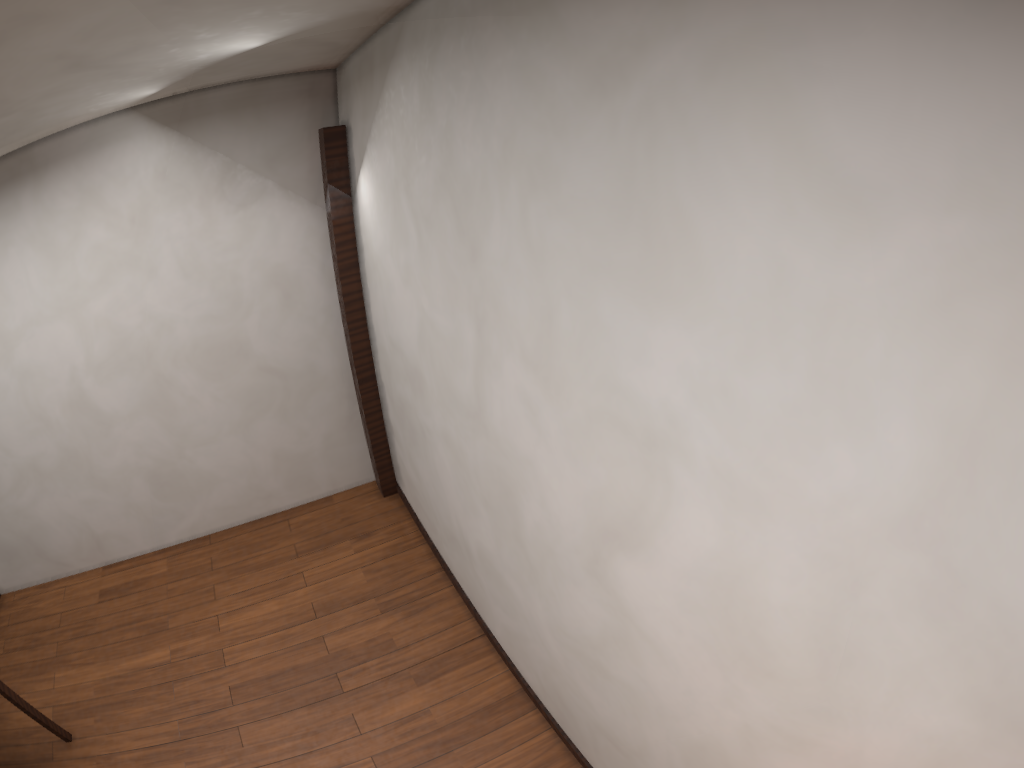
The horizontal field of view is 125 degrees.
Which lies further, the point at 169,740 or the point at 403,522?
the point at 403,522

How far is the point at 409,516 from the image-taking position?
3.071 meters

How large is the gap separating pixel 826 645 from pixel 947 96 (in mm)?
734

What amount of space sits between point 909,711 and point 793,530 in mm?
369

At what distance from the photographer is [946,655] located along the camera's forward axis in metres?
0.342

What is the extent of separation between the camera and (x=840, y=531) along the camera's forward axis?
1.616 feet

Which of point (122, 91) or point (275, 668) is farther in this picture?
point (275, 668)

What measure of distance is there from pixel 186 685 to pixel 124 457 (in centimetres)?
145.4

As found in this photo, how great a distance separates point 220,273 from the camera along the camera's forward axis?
2.212m

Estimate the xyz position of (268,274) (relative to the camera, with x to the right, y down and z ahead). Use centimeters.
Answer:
(-138.5, -62.3, 237.2)

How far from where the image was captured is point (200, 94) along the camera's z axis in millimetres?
1717

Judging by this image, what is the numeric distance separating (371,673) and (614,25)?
2.689m

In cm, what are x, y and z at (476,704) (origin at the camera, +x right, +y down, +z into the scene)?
(-17.4, 157.0, 192.1)

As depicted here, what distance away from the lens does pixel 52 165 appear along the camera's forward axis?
1.390 m

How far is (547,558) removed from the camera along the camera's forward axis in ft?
4.367

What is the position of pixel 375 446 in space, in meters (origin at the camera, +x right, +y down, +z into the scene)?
(-0.906, 0.415, 3.003)

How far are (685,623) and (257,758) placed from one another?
218.6 centimetres

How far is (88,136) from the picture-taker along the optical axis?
1456 millimetres

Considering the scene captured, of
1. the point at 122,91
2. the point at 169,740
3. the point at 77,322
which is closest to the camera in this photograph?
the point at 122,91

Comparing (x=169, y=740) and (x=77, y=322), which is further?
(x=77, y=322)

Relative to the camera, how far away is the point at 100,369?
6.509ft

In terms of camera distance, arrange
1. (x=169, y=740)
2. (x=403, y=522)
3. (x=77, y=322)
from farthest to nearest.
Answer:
(x=403, y=522)
(x=77, y=322)
(x=169, y=740)

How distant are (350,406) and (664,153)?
9.189 ft
